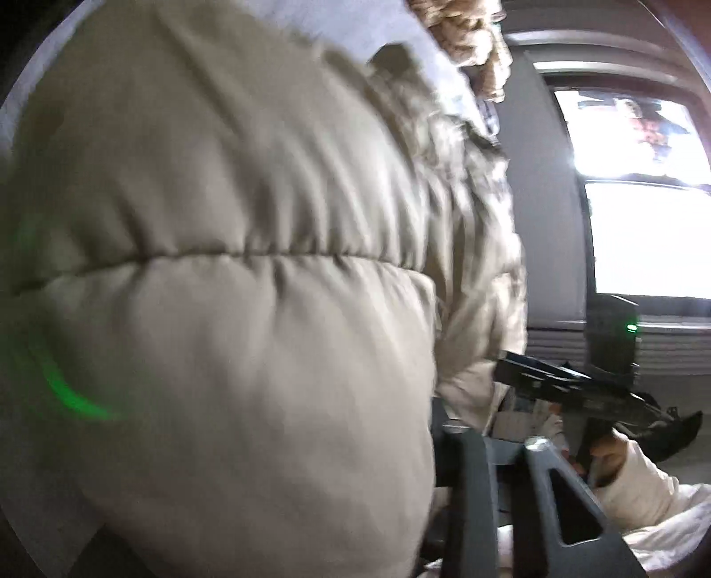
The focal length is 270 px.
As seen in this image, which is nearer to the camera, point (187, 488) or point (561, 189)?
point (187, 488)

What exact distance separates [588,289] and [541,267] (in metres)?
0.276

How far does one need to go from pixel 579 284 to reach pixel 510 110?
0.949 metres

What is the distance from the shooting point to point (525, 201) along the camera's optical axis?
1.090 meters

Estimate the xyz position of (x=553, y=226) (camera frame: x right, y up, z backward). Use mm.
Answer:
(943, 365, -1038)

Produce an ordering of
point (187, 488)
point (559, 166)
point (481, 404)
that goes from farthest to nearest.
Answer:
point (559, 166), point (481, 404), point (187, 488)

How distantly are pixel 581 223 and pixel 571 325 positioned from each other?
497mm

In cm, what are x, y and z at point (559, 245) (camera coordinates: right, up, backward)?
(96.7, 27.4, -103.5)

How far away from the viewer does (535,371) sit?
199mm

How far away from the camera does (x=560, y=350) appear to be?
100.2cm

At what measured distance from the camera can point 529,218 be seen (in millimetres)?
1095

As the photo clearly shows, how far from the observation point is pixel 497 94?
23.90 inches

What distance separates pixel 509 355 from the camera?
214 millimetres

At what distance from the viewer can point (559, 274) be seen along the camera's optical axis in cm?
104.7

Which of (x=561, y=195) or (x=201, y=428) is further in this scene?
(x=561, y=195)

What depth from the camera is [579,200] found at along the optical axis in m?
0.940

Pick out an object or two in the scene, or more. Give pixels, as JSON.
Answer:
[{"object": "bright window", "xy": [644, 186]}]

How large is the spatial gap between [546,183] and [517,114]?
0.405m
